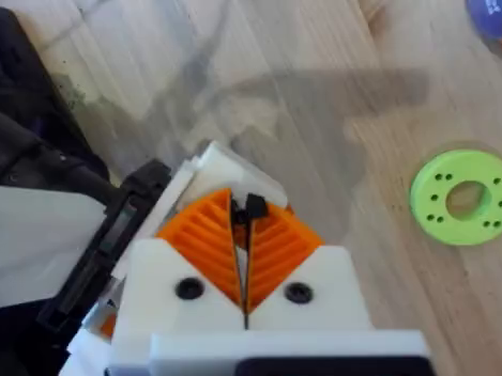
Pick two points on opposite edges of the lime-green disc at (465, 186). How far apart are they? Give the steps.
True size ≈ 8.8 cm
Opposite edges: (465, 150), (465, 245)
Size in the image = 245 - 150 = 95 px
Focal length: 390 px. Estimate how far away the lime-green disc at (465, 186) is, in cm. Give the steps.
Depth = focal length * true size / size in the image = 390 * 8.8 / 95 = 36.1 cm
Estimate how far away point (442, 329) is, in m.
0.401
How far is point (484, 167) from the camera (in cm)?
33.9
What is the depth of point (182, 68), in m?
0.370
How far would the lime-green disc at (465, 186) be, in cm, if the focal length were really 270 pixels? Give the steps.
Depth = focal length * true size / size in the image = 270 * 8.8 / 95 = 25.0 cm
